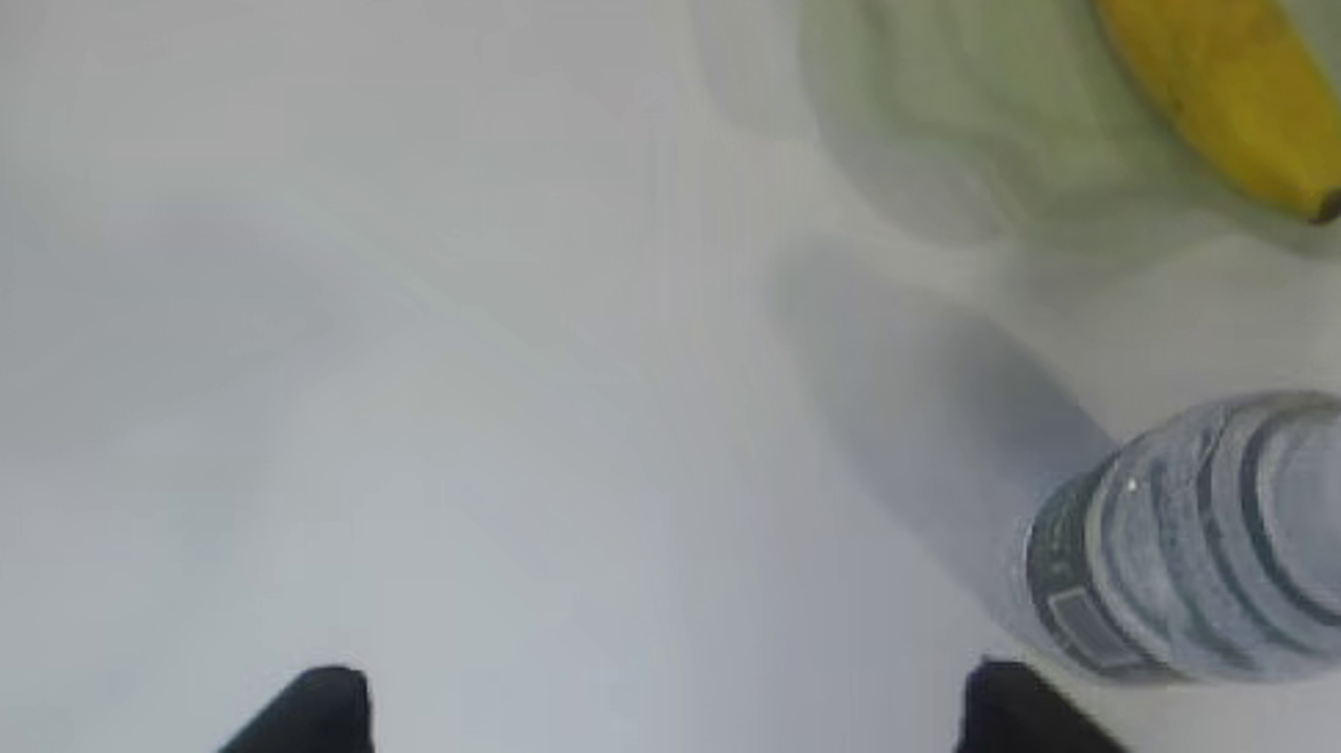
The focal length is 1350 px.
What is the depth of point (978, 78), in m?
0.41
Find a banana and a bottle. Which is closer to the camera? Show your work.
Banana: pixel (1198, 28), depth ≈ 37.5 cm
Bottle: pixel (1265, 539), depth ≈ 24.7 cm
Depths: 24.7 < 37.5
Closer: bottle
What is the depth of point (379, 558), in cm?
38.4
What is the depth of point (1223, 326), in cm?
39.6
